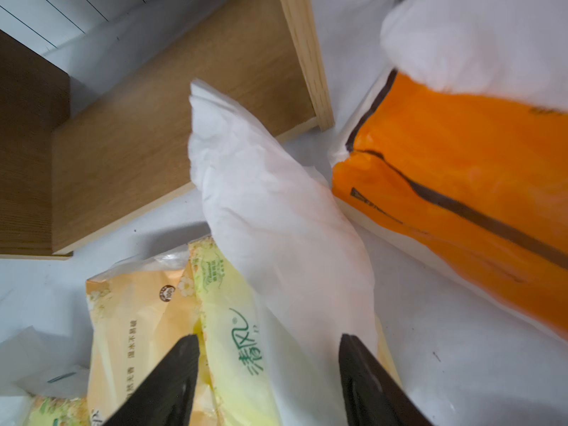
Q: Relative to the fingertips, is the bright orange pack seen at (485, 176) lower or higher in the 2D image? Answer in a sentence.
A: In the 2D image, the bright orange pack seen at (485, 176) appears higher than the fingertips.
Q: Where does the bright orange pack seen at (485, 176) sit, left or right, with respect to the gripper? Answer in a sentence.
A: From the hand's current position, the bright orange pack seen at (485, 176) is to the right.
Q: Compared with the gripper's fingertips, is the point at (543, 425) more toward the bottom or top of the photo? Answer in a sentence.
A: The point at (543, 425) is closer to the bottom edge than the gripper's fingertips.
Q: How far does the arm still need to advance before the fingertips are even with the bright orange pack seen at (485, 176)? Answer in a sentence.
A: Only counting the approach direction, the bright orange pack seen at (485, 176) is forward of the fingertip plane by 0.5 inches.
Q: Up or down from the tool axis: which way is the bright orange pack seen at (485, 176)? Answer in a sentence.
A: To aim directly at the bright orange pack seen at (485, 176), the end effector must shift, in its own frame, up.
